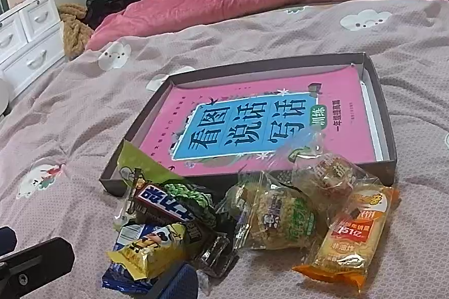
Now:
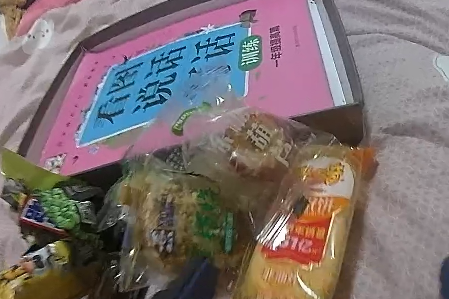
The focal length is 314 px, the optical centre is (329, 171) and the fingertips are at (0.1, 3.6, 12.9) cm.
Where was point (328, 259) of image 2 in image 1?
[369, 243]
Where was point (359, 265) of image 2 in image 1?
[384, 254]
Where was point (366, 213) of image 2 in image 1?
[391, 226]
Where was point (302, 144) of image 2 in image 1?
[360, 179]
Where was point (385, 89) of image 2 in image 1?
[409, 155]
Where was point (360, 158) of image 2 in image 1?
[391, 193]
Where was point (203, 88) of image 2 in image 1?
[283, 138]
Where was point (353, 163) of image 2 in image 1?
[387, 195]
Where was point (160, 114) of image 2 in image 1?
[250, 150]
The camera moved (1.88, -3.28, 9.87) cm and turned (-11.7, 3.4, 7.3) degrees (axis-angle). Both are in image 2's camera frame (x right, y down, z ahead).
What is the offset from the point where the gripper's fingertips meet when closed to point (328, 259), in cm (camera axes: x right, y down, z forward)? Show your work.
Match in image 1: (369, 243)
Lens distortion: small
With the camera's turn undone = (369, 243) rotated by (11.7, -3.4, -7.3) degrees = (354, 173)
Disparity in y = 173 - 259 = -86 px
Pixels from centre = 173 - 171 = 2 px
Depth = (focal length * move down - pixels from centre * move ahead) / disparity = (314 * (-3.28) - 2 * 9.87) / (-86) = (-1029.92 - 19.74) / (-86) = -1049.66 / (-86) = 12.2 cm
Right of the camera = (x - centre x) * depth / focal length = (328 - 329) * 12.2 / 314 = 0.0 cm
Down from the camera = (y - centre y) * depth / focal length = (259 - 171) * 12.2 / 314 = 3.4 cm
From the fingertips = (right, down, depth) - fingertips = (0.0, 3.4, 12.2) - (0.1, 3.6, 12.9) = (-0.1, -0.2, -0.7) cm
Would closing now pinch that exact spot? yes
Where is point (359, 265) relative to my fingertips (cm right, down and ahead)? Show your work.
Match in image 1: (384, 254)
Lens distortion: small
With the camera's turn undone = (384, 254) rotated by (11.7, -3.4, -7.3) degrees = (369, 182)
Disparity in y = 182 - 265 = -83 px
Pixels from centre = 182 - 171 = 11 px
Depth = (focal length * move down - pixels from centre * move ahead) / disparity = (314 * (-3.28) - 11 * 9.87) / (-83) = (-1029.92 - 108.57) / (-83) = -1138.49 / (-83) = 13.7 cm
Right of the camera = (x - centre x) * depth / focal length = (359 - 329) * 13.7 / 314 = 1.3 cm
Down from the camera = (y - centre y) * depth / focal length = (265 - 171) * 13.7 / 314 = 4.1 cm
From the fingertips = (right, down, depth) - fingertips = (1.3, 4.1, 13.7) - (0.1, 3.6, 12.9) = (1.2, 0.5, 0.8) cm
Would closing now pinch that exact spot? maybe
